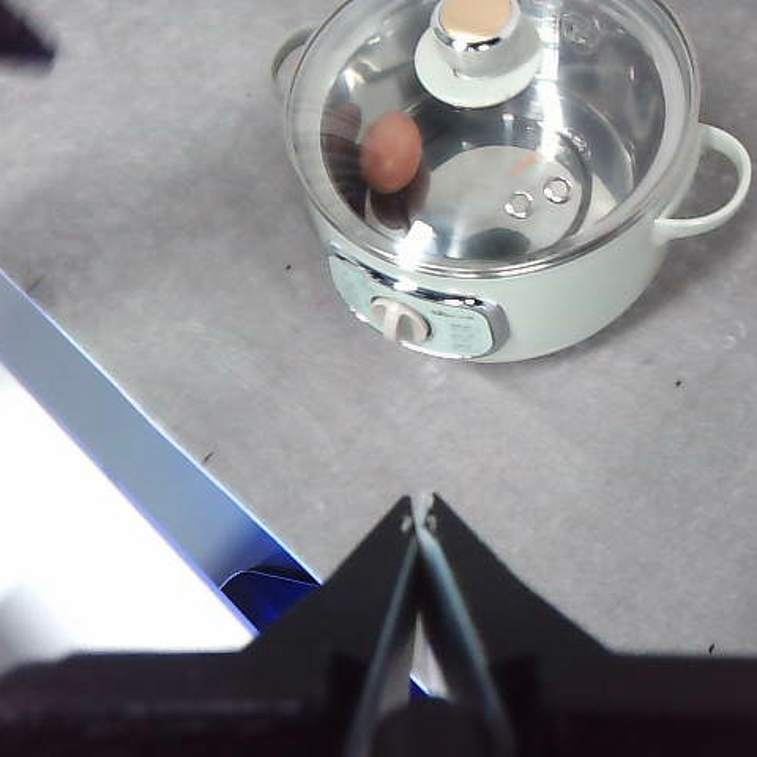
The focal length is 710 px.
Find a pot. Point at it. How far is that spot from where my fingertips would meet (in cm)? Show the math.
Where the fingertips would meet: at (420, 513), depth ≈ 13.4 cm
Pot: at (536, 298), depth ≈ 39.5 cm
Forward = object depth − fingertip depth = 39.5 − 13.4 = 26.1 cm
Right of the fingertips ≈ 6.5 cm
Down from the fingertips ≈ -6.9 cm
Distance = √(forward² + right² + down²) = √(26.1² + 6.5² + (-6.9)²) = 27.8 cm
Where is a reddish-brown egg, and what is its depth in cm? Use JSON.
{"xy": [393, 147], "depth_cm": 46.8}
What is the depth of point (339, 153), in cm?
44.7
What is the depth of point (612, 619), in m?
0.429
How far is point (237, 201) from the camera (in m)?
0.580
